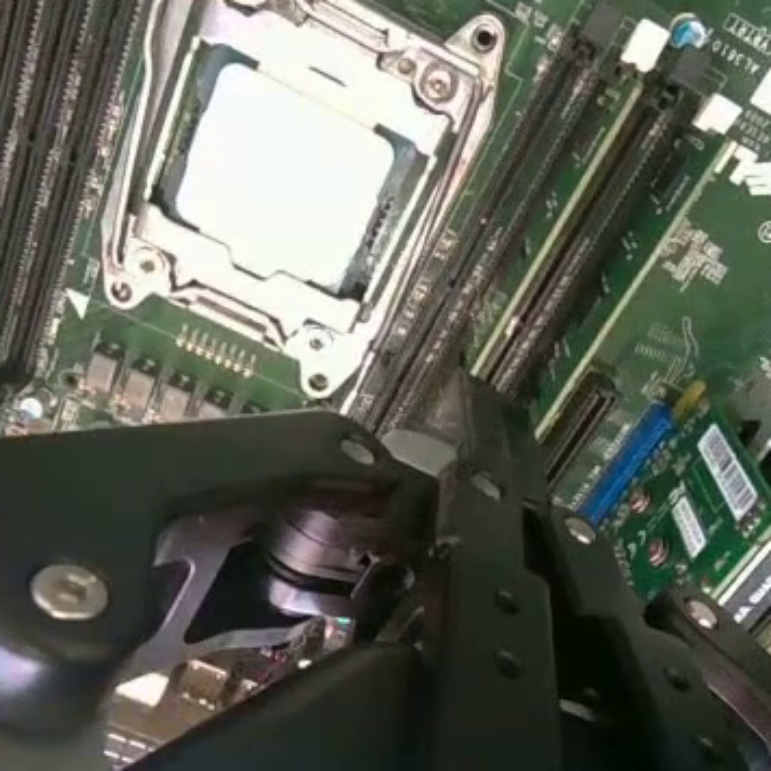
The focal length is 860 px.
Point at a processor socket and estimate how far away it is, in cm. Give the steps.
Location: (302, 141)
Edge pixels: (125, 136), (440, 216)
Size in the image = √((440 − 125)² + (216 − 136)²) = 325 px
Real size ≈ 7.6 cm
Distance = focal length × real size / size in the image = 860 × 7.6 / 325 = 20.1 cm
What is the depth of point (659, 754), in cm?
8.4
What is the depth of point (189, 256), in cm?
21.1
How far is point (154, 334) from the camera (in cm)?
22.9
